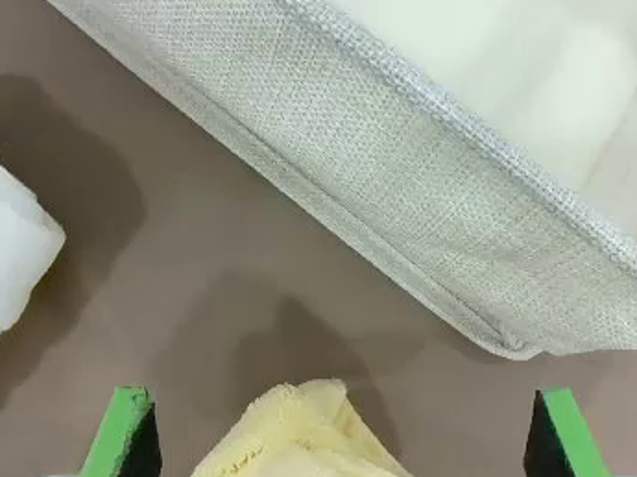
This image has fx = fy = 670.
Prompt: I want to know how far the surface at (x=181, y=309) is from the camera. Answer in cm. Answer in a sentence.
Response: The surface at (x=181, y=309) has a depth from the camera of 24.0cm.

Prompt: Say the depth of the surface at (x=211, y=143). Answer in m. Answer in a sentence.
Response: The surface at (x=211, y=143) has a depth from the camera of 0.246m.

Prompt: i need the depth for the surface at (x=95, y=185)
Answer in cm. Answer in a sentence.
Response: The range from the camera to the surface at (x=95, y=185) is 23.9cm.

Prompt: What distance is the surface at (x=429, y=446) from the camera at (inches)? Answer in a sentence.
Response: The camera sees the surface at (x=429, y=446) at a depth of 9.7in.

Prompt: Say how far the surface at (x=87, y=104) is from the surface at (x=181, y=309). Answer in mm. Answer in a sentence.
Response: The actual distance between the surface at (x=87, y=104) and the surface at (x=181, y=309) is close to 86mm.

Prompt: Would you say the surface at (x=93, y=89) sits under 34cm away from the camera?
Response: Yes.

